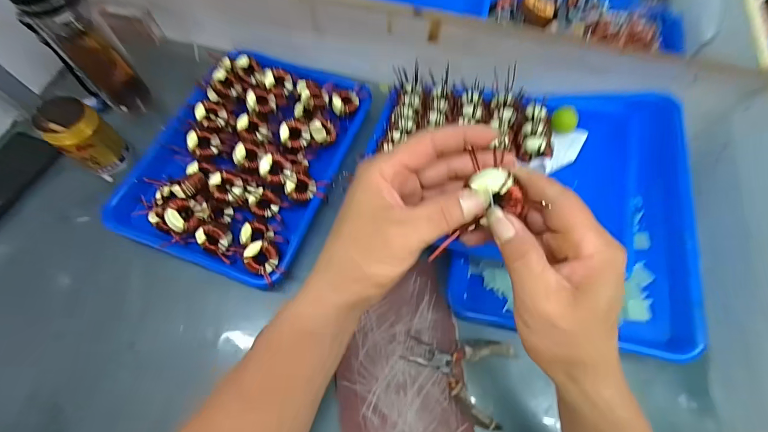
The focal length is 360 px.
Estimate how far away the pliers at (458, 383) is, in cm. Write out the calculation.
Edge pixels: (400, 356), (512, 356)
Real size parallel to the image plane ≈ 12.2 cm
Size in the image = 512 - 400 = 112 px
Depth = focal length · real size / size in the image = 360 · 12.2 / 112 = 39.2 cm
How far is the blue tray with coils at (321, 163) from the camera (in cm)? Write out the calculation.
Edge pixels: (286, 61), (183, 259)
Real size parallel to the image plane ≈ 30.5 cm
Size in the image = √((286 - 183)² + (259 - 61)²) = 223 px
Depth = focal length · real size / size in the image = 360 · 30.5 / 223 = 49.2 cm
